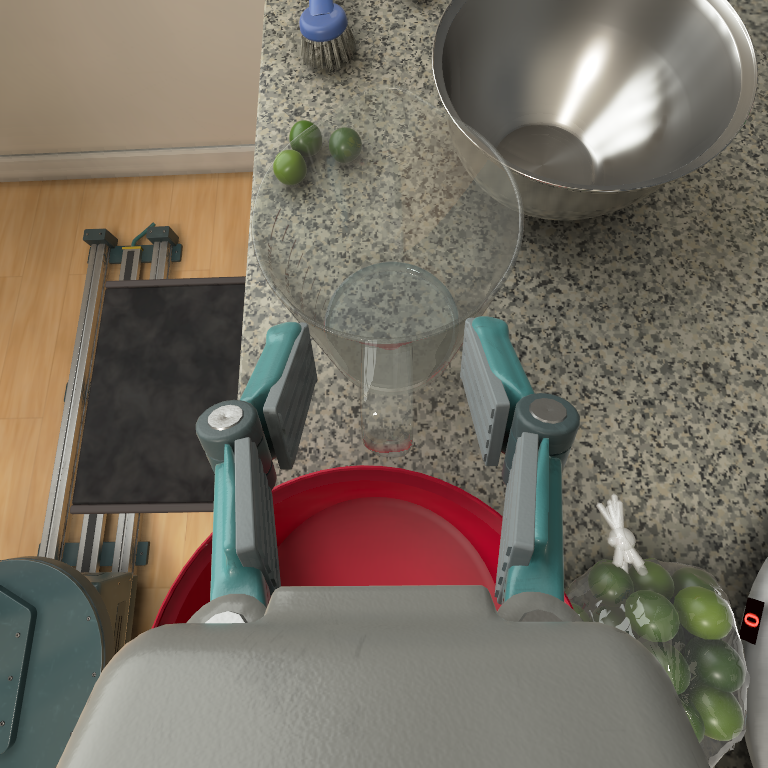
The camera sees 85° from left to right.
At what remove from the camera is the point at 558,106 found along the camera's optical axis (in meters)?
0.355

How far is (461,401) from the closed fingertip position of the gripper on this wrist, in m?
0.182

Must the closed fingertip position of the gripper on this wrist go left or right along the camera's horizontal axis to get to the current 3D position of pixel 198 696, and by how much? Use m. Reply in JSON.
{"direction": "left", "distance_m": 0.022}

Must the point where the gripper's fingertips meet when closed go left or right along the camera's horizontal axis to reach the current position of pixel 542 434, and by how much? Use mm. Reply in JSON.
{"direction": "right", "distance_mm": 35}

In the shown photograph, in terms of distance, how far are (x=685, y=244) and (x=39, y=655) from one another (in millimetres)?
1258

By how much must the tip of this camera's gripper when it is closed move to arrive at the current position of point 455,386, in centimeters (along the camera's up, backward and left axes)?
(-0.6, -17.5, -5.2)

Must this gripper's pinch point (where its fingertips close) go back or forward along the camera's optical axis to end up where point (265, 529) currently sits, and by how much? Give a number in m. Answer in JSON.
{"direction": "back", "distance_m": 0.049}

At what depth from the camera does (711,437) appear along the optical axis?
0.296 meters

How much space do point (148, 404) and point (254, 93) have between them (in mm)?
919

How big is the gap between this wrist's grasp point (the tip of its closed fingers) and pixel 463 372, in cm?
2.8

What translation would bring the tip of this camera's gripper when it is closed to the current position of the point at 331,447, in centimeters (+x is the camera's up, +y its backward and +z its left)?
(-5.1, -16.8, 3.9)

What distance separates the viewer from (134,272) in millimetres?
1287

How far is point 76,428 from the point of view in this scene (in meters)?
1.165

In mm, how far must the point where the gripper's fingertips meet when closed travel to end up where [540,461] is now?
61

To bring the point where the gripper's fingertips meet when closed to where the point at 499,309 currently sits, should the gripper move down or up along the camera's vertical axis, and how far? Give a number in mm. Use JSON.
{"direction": "up", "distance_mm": 54}

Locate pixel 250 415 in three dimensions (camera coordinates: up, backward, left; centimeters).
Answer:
(-0.8, -10.3, 3.3)

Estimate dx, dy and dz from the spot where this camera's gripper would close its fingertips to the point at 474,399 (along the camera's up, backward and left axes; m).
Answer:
(-0.009, 0.010, -0.026)

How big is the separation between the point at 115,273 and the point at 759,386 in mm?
1555

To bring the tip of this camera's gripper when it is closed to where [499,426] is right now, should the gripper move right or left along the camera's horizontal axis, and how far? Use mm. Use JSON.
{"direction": "right", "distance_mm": 29}

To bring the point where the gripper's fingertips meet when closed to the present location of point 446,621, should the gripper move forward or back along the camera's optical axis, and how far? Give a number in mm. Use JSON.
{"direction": "back", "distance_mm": 81}
